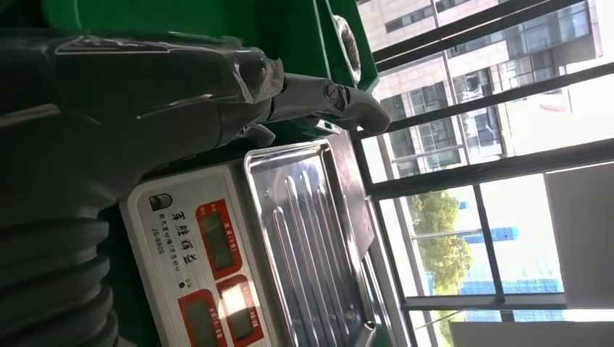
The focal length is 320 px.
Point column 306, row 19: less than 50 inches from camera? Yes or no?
Yes
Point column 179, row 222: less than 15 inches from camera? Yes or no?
Yes
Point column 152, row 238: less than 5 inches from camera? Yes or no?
No
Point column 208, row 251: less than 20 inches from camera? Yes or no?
Yes
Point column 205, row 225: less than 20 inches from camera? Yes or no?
Yes
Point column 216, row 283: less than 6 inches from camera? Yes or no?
No
